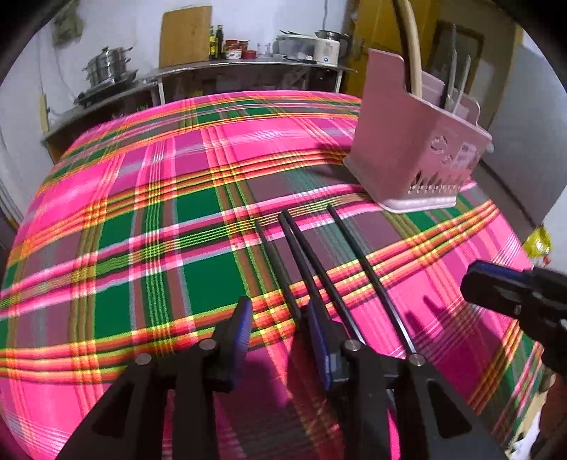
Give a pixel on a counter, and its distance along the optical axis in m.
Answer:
(260, 61), 0.820 m

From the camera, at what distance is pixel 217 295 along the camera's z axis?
130 millimetres

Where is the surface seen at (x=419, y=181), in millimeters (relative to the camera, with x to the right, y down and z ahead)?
(131, -63, 170)

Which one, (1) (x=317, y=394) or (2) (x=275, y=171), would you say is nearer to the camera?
(1) (x=317, y=394)

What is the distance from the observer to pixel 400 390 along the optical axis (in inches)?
2.37

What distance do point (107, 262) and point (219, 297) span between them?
0.335 ft

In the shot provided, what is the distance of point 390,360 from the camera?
70 millimetres

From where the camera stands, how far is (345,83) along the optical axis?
1123 mm

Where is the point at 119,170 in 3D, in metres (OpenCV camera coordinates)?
(-0.198, -0.095, 0.201)

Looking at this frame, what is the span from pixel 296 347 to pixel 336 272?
0.058 m

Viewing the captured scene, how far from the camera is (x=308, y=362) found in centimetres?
11.1

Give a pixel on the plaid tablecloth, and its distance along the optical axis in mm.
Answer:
(141, 212), 165 mm

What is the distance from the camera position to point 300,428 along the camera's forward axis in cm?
8.7

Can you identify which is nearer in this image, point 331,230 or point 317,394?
point 317,394

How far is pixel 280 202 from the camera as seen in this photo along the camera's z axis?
18.2 centimetres

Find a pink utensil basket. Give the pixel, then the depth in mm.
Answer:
(414, 155), 144 mm

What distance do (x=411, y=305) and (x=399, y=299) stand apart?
11 millimetres

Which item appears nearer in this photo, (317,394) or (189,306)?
(317,394)

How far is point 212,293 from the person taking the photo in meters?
0.131

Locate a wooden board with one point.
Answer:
(184, 35)

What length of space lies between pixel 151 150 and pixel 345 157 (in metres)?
0.247
